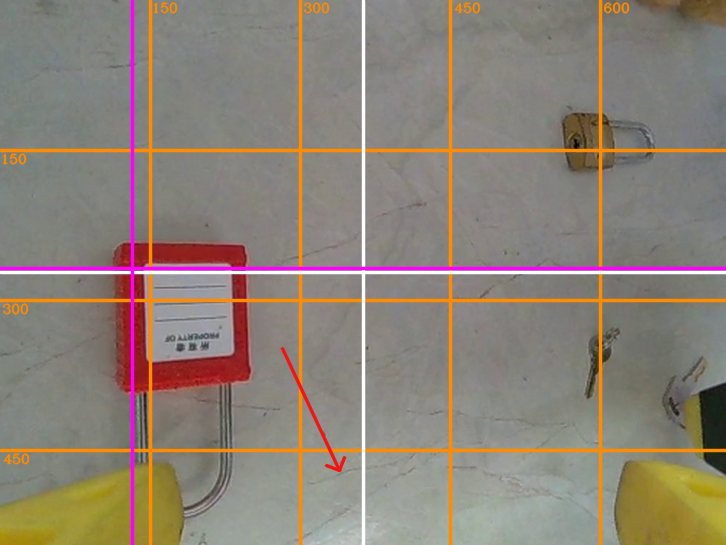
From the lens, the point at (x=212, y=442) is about 20.0cm away.
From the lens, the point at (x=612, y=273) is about 31.4cm away.
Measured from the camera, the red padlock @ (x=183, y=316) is 17.9cm away.
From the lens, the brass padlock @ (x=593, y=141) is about 29.5cm away.
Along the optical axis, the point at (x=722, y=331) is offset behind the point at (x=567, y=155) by 6.6cm.
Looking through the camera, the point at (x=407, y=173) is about 25.0cm away.
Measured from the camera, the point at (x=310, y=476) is 21.7cm away.
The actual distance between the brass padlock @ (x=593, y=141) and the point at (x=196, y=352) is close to 22.9cm.
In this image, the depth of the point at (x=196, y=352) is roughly 18.0cm.
